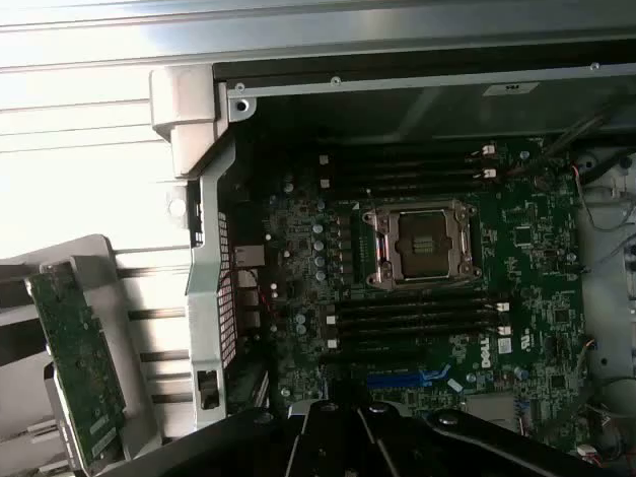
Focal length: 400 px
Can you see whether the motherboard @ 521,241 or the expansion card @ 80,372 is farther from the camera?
motherboard
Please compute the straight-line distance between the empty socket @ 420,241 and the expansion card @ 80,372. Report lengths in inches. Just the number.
11.7
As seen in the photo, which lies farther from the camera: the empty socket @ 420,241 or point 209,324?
empty socket @ 420,241
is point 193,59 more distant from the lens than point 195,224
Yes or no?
yes
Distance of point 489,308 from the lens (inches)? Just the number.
13.7
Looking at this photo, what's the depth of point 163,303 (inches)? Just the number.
14.5
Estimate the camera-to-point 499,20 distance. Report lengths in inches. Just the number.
14.5
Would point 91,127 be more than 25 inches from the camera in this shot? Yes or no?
no
